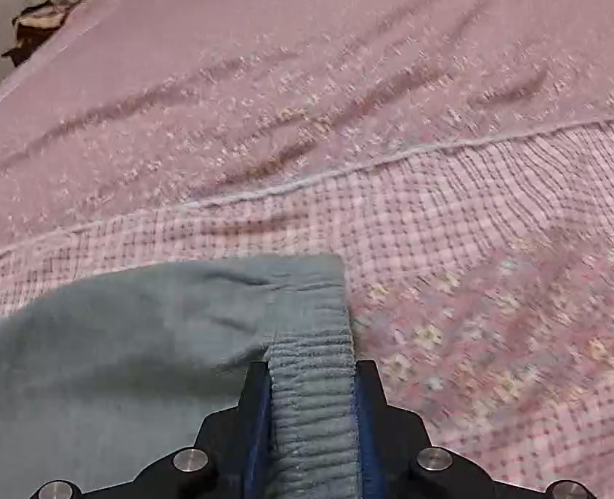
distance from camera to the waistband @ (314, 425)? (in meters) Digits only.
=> 0.133
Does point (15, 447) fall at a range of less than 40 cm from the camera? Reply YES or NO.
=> YES
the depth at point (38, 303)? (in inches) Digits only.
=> 7.9
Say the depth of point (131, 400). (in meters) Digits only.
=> 0.167
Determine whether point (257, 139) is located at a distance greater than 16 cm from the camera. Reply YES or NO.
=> YES
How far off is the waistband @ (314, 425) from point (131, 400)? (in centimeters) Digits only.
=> 8.2
